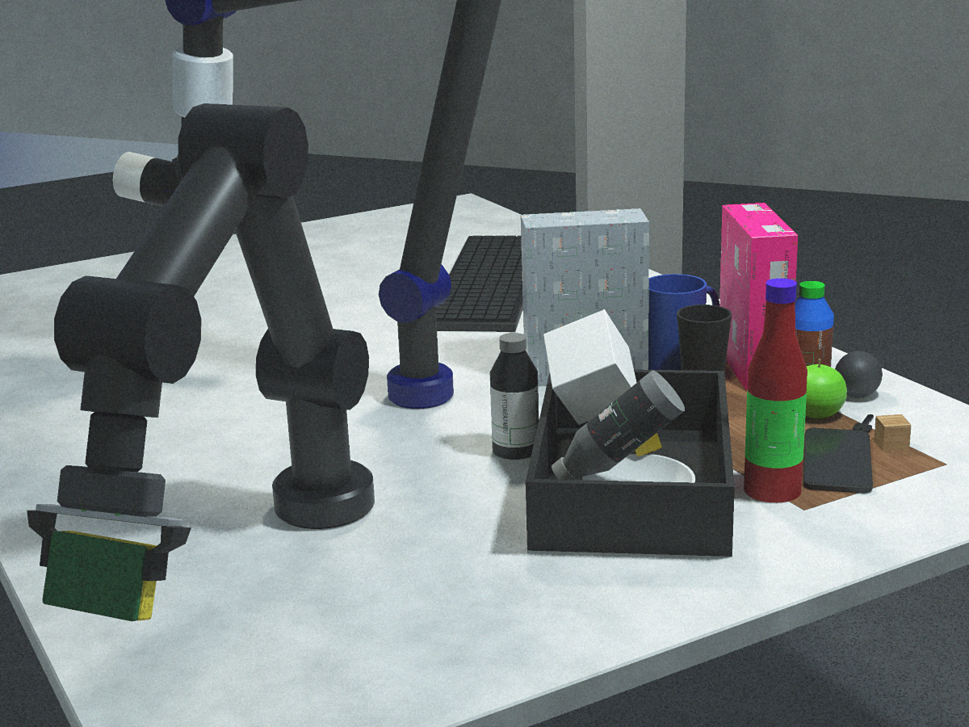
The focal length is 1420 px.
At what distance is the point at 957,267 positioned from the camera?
166.96 inches

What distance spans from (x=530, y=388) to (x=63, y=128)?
17.671ft

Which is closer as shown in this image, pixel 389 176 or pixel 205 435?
pixel 205 435

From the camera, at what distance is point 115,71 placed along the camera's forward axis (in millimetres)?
6244

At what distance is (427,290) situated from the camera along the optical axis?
1.704m

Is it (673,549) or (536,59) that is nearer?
(673,549)

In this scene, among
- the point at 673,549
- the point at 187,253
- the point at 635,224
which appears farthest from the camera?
the point at 635,224

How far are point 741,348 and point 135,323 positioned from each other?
885 mm

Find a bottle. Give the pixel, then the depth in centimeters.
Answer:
(620, 428), 144.1 centimeters

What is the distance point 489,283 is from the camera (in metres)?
2.154

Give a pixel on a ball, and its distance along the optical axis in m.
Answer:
[860, 373], 1.705 m

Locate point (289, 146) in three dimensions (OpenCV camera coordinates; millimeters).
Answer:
(-175, -194, 1276)

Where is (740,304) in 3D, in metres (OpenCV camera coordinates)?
(0.318, -0.073, 1.771)

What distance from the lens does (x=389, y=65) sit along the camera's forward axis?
5.677m

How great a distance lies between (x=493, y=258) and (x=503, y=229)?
22.5 cm

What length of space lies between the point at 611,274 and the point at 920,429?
40.9 centimetres

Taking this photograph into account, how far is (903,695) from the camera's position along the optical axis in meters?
2.238

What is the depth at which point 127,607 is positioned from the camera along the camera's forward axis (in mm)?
1128

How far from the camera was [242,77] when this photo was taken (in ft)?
19.626
